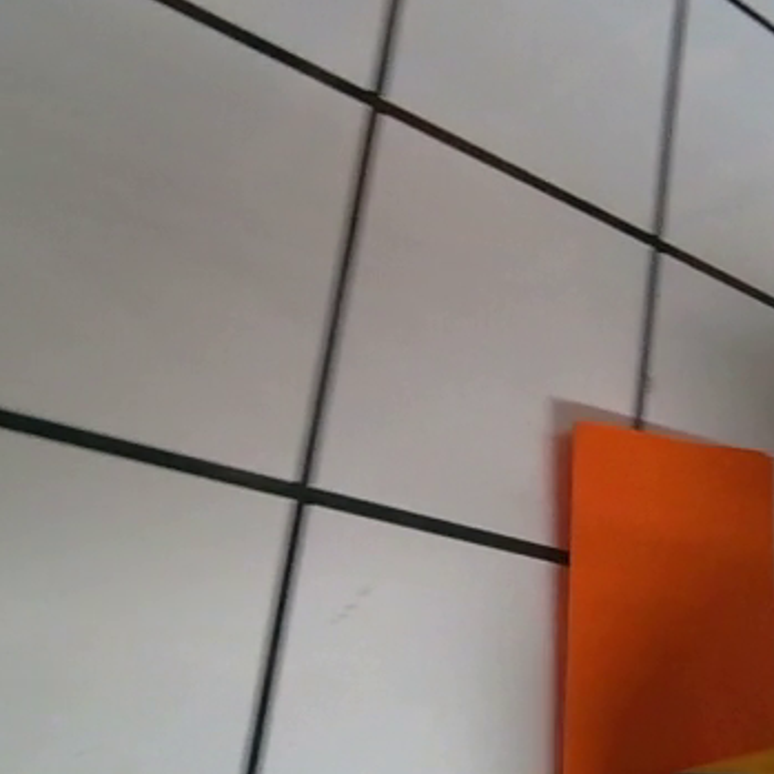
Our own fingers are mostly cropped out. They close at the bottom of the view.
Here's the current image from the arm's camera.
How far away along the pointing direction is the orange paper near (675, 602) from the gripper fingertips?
0.139 m
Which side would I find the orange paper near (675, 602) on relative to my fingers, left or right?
right
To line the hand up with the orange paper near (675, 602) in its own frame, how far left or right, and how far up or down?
0.082 m right and 0.079 m down
